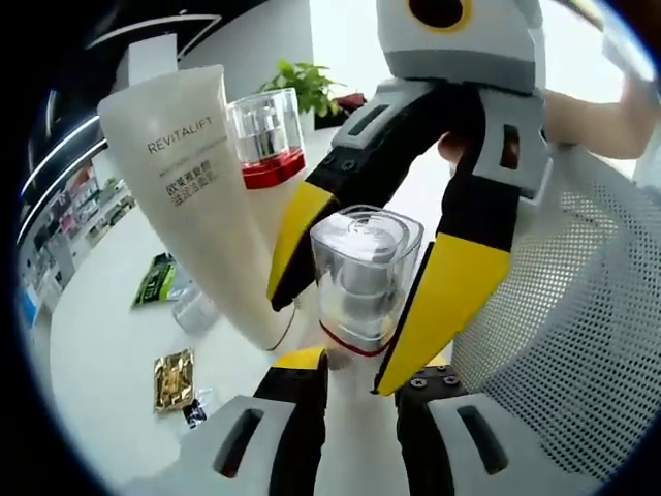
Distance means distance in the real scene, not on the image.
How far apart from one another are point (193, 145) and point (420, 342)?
100 mm

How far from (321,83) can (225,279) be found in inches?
36.90

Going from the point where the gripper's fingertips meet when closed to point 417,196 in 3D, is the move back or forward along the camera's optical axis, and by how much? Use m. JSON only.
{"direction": "forward", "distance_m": 0.199}

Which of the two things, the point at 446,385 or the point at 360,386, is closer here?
the point at 446,385

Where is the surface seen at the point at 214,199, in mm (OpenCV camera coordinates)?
(-55, -21, 73)

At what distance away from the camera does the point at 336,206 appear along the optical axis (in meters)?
0.078

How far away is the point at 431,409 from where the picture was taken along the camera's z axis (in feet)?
0.182

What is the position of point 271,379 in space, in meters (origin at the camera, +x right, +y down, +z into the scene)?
(-0.033, 0.051, 0.074)

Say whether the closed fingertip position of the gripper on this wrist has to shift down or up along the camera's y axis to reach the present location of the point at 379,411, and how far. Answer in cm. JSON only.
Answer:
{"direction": "down", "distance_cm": 5.5}

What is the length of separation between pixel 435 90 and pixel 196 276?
5.29 inches

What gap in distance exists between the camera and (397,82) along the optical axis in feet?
0.289

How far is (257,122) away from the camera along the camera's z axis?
0.085 m

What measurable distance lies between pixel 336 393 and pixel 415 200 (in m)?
0.276

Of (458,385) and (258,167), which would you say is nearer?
(458,385)

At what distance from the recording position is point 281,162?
10.1 cm

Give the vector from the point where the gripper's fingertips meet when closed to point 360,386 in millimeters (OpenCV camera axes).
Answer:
(9, 43, 8)

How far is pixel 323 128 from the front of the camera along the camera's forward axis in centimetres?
91.8

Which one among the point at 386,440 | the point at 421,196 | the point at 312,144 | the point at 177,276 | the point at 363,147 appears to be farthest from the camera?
the point at 312,144

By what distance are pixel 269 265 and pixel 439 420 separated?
0.339 feet

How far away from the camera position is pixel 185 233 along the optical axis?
0.063 m

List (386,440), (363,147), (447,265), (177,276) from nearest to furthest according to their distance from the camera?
(447,265) → (363,147) → (386,440) → (177,276)

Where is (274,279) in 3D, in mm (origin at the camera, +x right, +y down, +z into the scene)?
(-29, 10, 79)

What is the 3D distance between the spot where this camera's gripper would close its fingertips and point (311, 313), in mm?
67

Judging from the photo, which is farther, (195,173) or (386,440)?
(386,440)

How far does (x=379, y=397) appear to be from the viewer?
0.413 feet

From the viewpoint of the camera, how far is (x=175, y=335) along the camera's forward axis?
0.163 m

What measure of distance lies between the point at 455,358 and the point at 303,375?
0.125 meters
